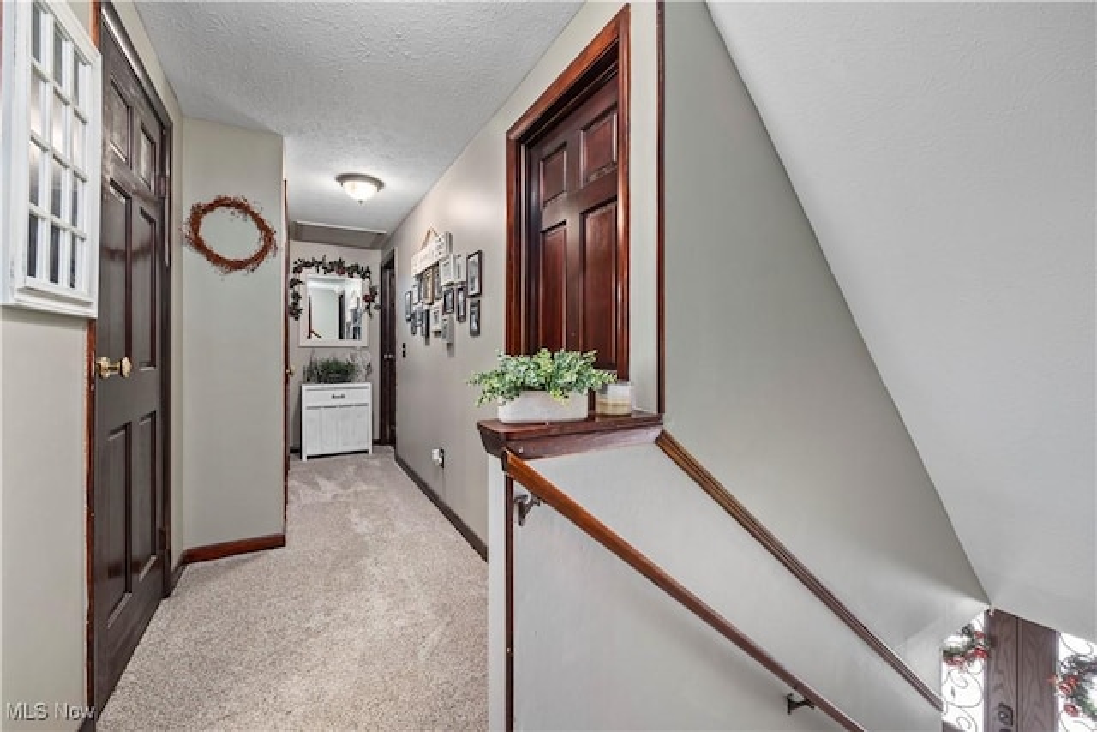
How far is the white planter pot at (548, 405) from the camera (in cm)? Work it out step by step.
Opposite edges: (497, 409), (588, 405)
Real size ≈ 25.0 cm
Size in the image = √((588 − 497)² + (409 − 405)²) = 91 px
Focal length ≈ 490 px
Depth = focal length × real size / size in the image = 490 × 25.0 / 91 = 134.6 cm
